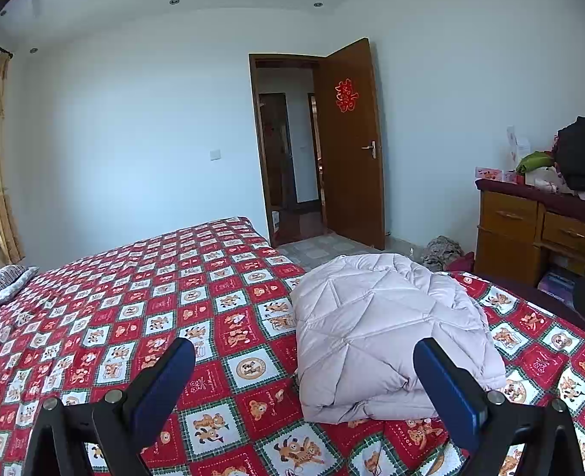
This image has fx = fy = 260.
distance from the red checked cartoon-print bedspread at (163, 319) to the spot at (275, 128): 290.2 cm
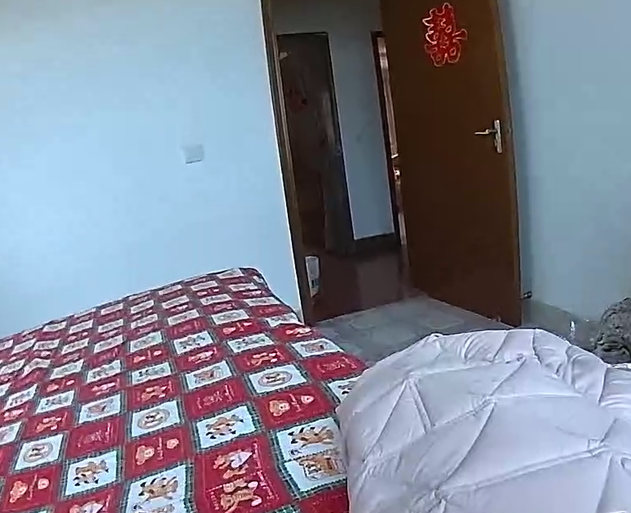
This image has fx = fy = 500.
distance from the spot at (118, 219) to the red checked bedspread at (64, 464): 185.1 cm
